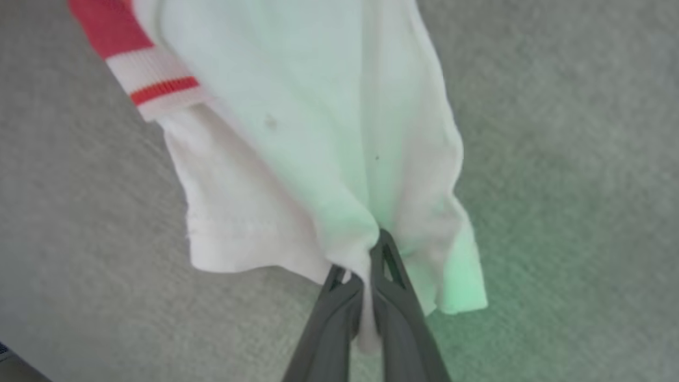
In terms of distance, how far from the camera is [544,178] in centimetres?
9.5

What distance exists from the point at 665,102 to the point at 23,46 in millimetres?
203

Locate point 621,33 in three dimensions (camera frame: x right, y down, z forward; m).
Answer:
(0.081, -0.046, 0.085)

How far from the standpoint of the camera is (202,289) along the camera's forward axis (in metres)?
0.120

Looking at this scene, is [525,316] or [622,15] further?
[525,316]

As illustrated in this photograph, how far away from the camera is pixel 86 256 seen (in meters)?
0.125

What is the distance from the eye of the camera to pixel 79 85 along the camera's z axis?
107mm

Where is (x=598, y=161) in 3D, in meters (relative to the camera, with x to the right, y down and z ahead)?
(0.078, -0.009, 0.092)

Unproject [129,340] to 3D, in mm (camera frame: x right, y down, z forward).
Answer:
(-84, 60, 134)

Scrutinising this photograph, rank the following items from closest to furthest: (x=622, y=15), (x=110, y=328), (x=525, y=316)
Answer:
(x=622, y=15) < (x=525, y=316) < (x=110, y=328)

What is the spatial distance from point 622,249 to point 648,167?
0.027 m

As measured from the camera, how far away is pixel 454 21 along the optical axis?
89 mm

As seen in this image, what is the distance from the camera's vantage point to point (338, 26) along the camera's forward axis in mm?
91

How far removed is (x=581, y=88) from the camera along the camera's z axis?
0.089m

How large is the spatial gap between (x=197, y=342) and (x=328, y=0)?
129 mm

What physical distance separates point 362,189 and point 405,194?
1.3cm

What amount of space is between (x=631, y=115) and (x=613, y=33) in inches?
0.98

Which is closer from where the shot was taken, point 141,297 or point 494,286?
point 494,286

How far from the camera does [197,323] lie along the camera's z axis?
12.5 cm

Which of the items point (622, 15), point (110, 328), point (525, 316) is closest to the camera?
point (622, 15)

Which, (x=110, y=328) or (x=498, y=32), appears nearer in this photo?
(x=498, y=32)

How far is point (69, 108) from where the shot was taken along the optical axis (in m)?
0.110

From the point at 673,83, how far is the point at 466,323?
3.86 inches
